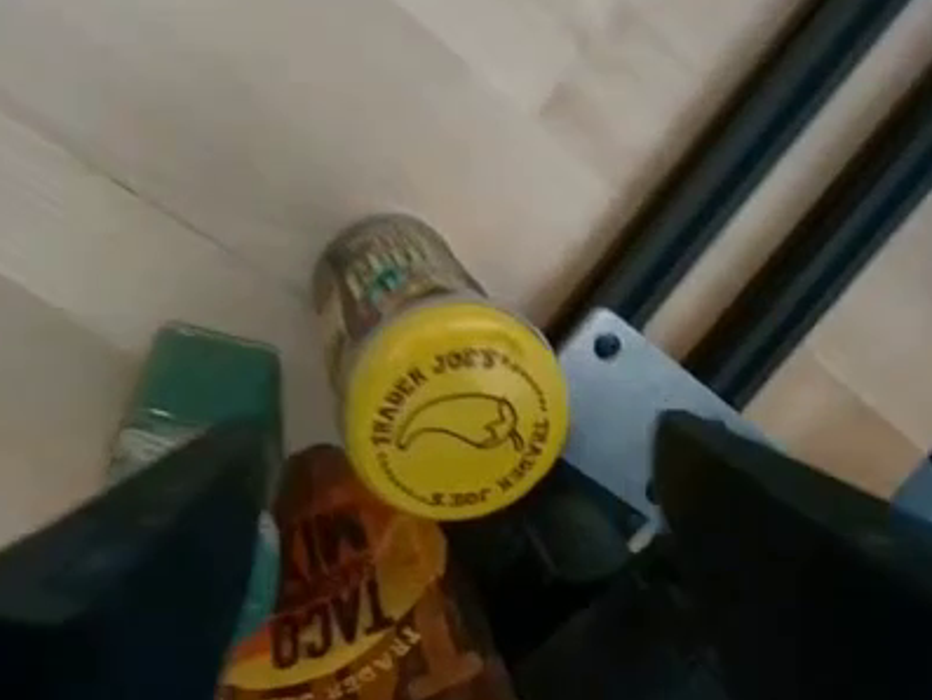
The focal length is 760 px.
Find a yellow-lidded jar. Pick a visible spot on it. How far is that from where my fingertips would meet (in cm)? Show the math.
Where the fingertips would meet: pixel (473, 442), depth ≈ 10.9 cm
Yellow-lidded jar: pixel (444, 374), depth ≈ 15.4 cm
Ahead = object depth - fingertip depth = 15.4 - 10.9 = 4.5 cm
Right of the fingertips ≈ -0.1 cm
Down from the fingertips ≈ -0.6 cm
Total distance = √(ahead² + right² + down²) = √(4.5² + (-0.1)² + (-0.6)²) = 4.5 cm
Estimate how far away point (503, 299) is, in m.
0.269
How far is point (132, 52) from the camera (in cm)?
22.8
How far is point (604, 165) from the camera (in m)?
0.260
